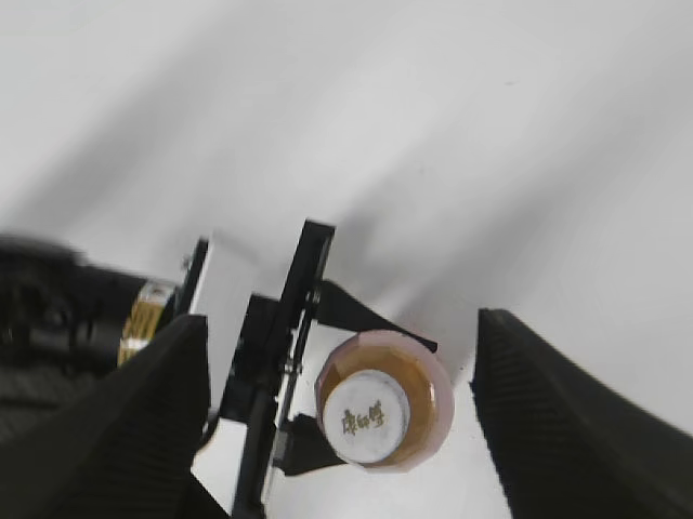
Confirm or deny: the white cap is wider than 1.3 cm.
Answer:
Yes
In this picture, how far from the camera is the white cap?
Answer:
~18.4 cm
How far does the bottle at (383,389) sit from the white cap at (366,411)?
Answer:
~0.9 cm
